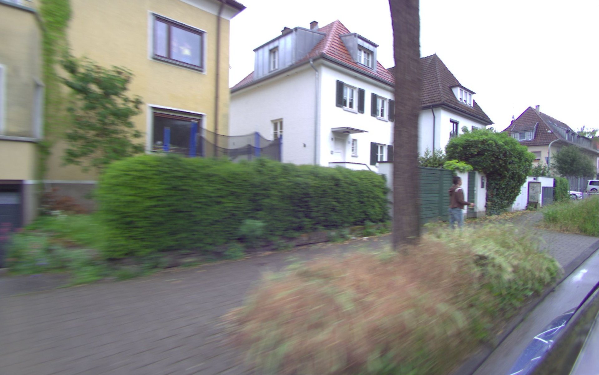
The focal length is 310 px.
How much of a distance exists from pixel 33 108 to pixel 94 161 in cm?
187

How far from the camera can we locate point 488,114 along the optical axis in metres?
29.4

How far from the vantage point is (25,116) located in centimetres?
723

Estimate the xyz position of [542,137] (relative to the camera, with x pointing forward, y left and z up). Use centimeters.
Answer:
(4680, -3725, 680)

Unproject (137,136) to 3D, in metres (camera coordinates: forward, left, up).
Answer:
(8.68, 4.44, 1.29)

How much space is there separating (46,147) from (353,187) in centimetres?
846

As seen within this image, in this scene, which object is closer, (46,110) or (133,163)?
(133,163)

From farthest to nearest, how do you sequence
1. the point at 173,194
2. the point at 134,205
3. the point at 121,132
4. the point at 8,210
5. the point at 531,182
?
the point at 531,182
the point at 121,132
the point at 8,210
the point at 173,194
the point at 134,205

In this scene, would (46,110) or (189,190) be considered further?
(46,110)

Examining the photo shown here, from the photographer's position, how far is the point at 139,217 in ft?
14.8

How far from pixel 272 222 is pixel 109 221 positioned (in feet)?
9.07

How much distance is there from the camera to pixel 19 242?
602 cm

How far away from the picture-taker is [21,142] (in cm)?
722

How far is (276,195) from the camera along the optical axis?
20.0ft

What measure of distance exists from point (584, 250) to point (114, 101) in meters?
13.1

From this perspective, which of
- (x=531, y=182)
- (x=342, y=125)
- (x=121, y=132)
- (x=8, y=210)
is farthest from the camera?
(x=531, y=182)

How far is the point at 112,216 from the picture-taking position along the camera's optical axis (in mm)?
4357

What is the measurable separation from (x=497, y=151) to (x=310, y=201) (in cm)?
942

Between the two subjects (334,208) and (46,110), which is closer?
(334,208)

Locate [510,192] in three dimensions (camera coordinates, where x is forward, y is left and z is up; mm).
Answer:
(14446, -10015, -391)

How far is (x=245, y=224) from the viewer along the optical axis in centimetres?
542

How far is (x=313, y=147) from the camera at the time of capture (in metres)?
15.8

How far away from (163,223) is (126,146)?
6.43 meters
